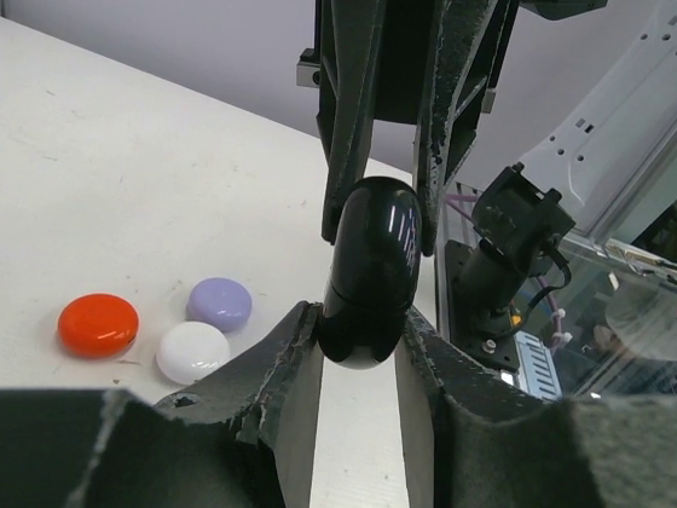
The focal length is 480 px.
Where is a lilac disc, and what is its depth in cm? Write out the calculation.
Pixel: (220, 302)
Endpoints: (192, 293), (250, 314)
Size in pixels = sqrt((250 - 192)^2 + (314 - 293)^2) = 62 px
Real size: about 4.8 cm
Distance = focal length * real size / size in pixels = 480 * 4.8 / 62 = 37.2 cm
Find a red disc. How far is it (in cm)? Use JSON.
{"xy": [99, 322], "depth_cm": 31.6}
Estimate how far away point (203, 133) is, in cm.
61.5
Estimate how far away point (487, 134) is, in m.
0.749
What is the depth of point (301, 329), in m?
0.115
